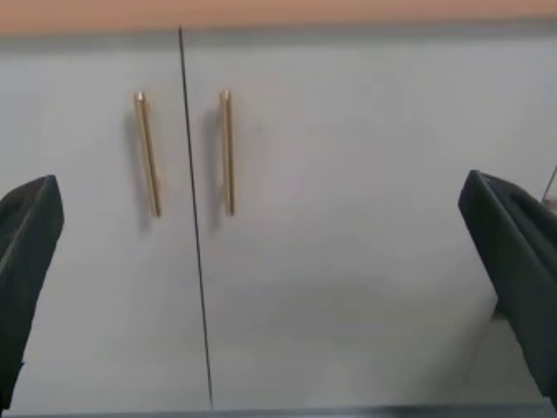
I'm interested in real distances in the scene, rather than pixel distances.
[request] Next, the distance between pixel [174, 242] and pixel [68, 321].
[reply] The distance is about 21.3 cm.
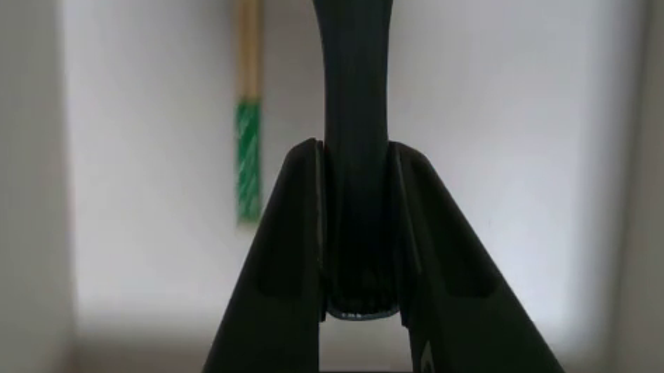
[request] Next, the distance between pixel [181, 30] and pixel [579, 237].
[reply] The distance is about 25.2 cm.
